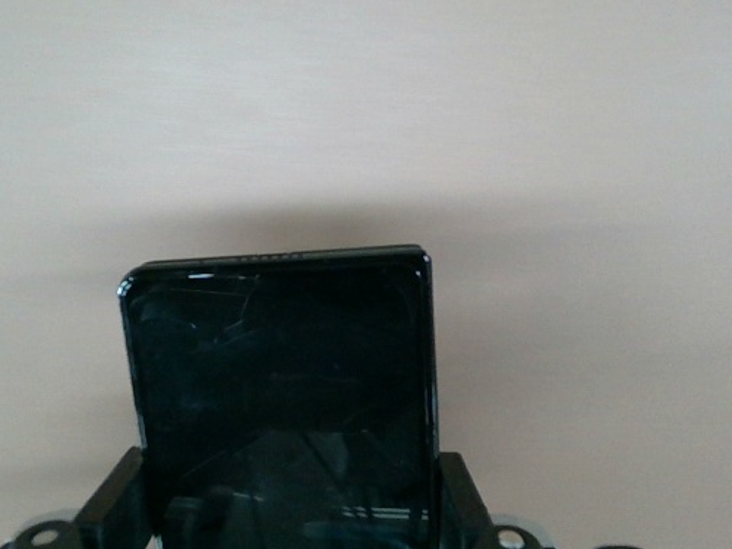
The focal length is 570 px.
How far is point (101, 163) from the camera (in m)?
0.21
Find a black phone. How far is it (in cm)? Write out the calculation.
Location: (286, 385)
Opposite edges: (141, 436), (436, 421)
Span in the image = √((436 − 141)² + (436 − 421)²) = 295 px
Physical span ≈ 7.1 cm
Distance = focal length × physical span / span in the image = 570 × 7.1 / 295 = 13.7 cm
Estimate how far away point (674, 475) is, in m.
0.24
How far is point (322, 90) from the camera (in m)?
0.21
